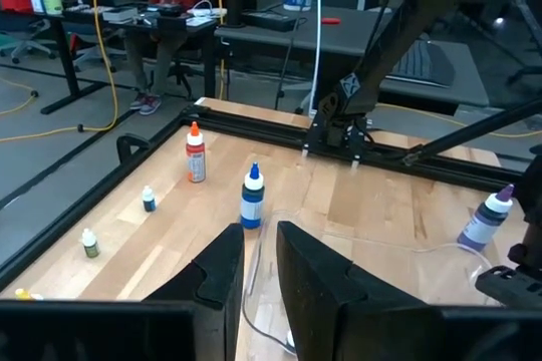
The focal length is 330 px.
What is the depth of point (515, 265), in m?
0.515
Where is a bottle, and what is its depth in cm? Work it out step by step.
Pixel: (489, 216)
Edges: (469, 246), (510, 184)
Apparent size = √((510 − 469)² + (246 − 184)²) = 74 px
Physical size ≈ 11.8 cm
Distance from the camera = focal length × physical size ÷ apparent size = 330 × 11.8 ÷ 74 = 52.6 cm
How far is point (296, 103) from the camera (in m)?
2.845
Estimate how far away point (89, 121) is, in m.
2.651
